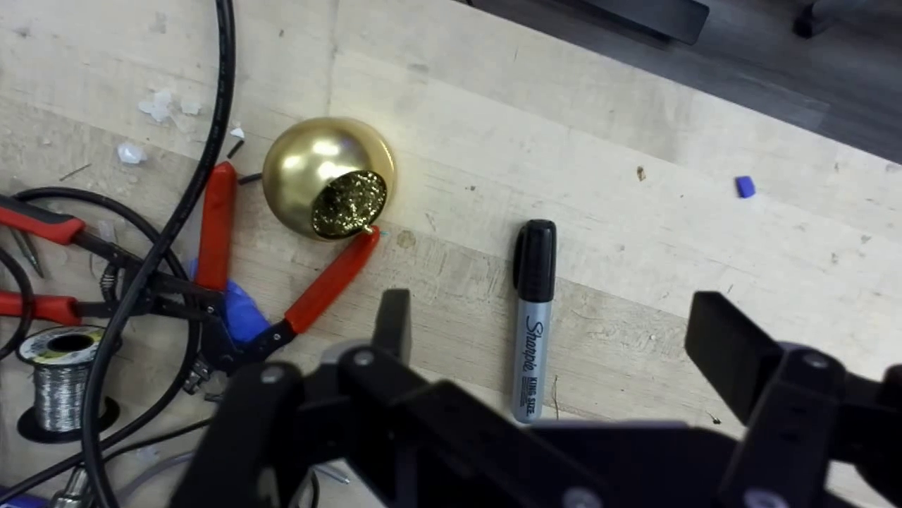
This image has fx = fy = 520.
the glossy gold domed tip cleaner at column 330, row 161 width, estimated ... 69 mm
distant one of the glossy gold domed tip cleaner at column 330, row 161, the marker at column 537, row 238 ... the marker
